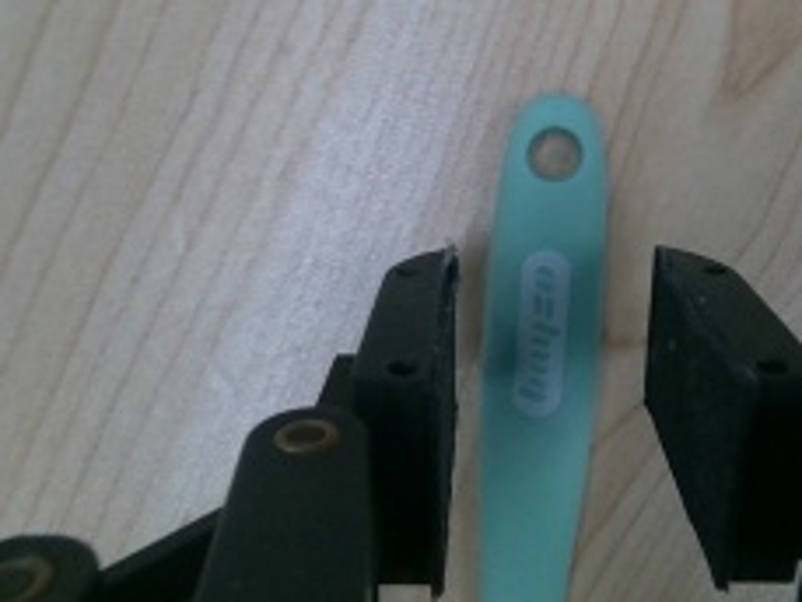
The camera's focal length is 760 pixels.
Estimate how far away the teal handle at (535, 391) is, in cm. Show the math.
Physical size ≈ 1.7 cm
Edge pixels: (484, 390), (596, 394)
Size in the image = √((596 - 484)² + (394 - 390)²) = 112 px
Distance = focal length · physical size / size in the image = 760 · 1.7 / 112 = 11.5 cm
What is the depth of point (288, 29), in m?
0.116
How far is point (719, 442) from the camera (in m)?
0.077
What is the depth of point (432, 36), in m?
0.115
